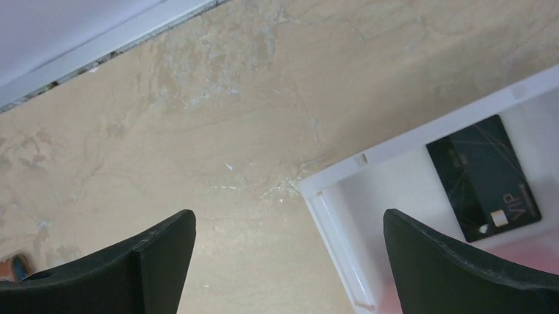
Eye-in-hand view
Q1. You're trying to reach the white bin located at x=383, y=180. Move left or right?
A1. Right, that's it.

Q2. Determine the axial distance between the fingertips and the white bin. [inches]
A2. Something like 3.3 inches.

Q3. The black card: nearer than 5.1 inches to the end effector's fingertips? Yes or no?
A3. No.

